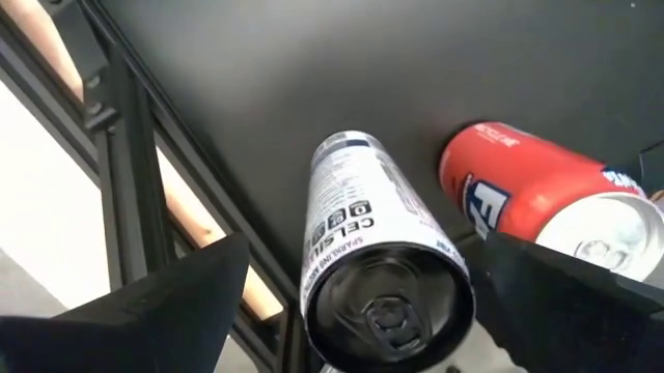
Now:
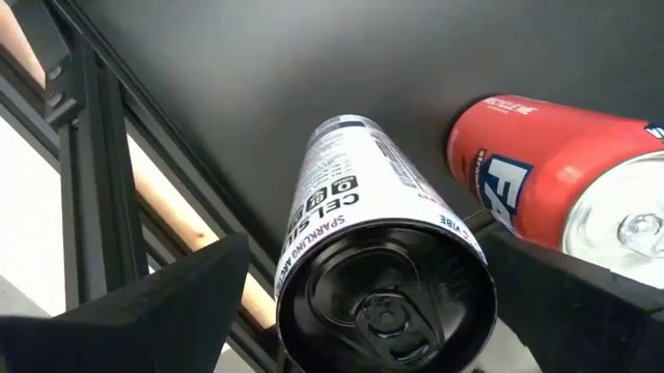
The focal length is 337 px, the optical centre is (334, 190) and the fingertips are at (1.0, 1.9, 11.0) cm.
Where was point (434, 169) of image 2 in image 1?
[426, 183]
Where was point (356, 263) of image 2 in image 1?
[368, 273]
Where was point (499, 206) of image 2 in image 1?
[481, 224]
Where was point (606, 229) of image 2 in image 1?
[566, 250]
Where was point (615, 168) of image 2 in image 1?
[576, 202]
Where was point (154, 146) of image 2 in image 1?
[172, 148]
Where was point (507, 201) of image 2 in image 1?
[489, 221]
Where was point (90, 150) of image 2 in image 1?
[128, 157]
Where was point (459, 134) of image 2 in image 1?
[450, 155]
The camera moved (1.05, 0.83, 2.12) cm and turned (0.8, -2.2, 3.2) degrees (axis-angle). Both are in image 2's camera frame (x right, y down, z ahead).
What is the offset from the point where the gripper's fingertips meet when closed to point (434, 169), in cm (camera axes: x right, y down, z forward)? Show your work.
Same point in image 1: (426, 183)
Lens distortion: small
Corrected for the turn = (426, 183) rotated by (-0.8, 2.2, -3.2) degrees = (440, 182)
Shift in y = 182 − 169 = 13 px
Pixels from centre = 182 − 190 = -8 px
Depth = (focal length × move down − pixels from centre × move ahead) / shift = (337 × 0.83 − (-8) × 2.12) / 13 = (279.71 − (-16.96)) / 13 = 296.67 / 13 = 22.8 cm
Right of the camera = (x − centre x) × depth / focal length = (434 − 334) × 22.8 / 337 = 6.8 cm
Down from the camera = (y − centre y) × depth / focal length = (169 − 190) × 22.8 / 337 = -1.4 cm
Offset = (right, down, depth) − fingertips = (6.8, -1.4, 22.8) − (1.0, 1.9, 11.0) = (5.8, -3.3, 11.8) cm
Would the fingertips close on that exact spot? no
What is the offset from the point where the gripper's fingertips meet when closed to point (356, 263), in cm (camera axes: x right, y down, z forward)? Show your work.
Same point in image 1: (368, 273)
Lens distortion: small
Corrected for the turn = (368, 273) rotated by (-0.8, 2.2, -3.2) degrees = (386, 276)
Shift in x = 386 − 356 = 30 px
Pixels from centre = 386 − 334 = 52 px
Depth = (focal length × move right − pixels from centre × move ahead) / shift = (337 × 1.05 − 52 × 2.12) / 30 = (353.85 − 110.24) / 30 = 243.61 / 30 = 8.1 cm
Right of the camera = (x − centre x) × depth / focal length = (356 − 334) × 8.1 / 337 = 0.5 cm
Down from the camera = (y − centre y) × depth / focal length = (263 − 190) × 8.1 / 337 = 1.8 cm
Offset = (right, down, depth) − fingertips = (0.5, 1.8, 8.1) − (1.0, 1.9, 11.0) = (-0.5, -0.1, -2.9) cm
Would the fingertips close on that exact spot? maybe
